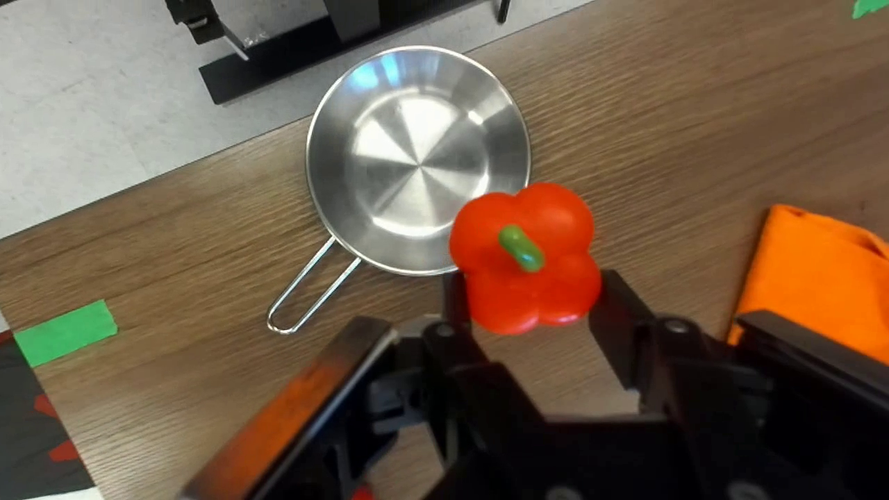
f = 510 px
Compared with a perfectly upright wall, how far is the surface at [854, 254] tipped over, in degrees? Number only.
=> 84
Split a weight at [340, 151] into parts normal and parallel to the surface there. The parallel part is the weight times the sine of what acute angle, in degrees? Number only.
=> 37
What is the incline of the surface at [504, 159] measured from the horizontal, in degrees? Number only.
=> 40
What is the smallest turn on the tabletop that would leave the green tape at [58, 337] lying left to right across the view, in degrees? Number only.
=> 22
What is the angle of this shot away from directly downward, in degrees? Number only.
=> 9
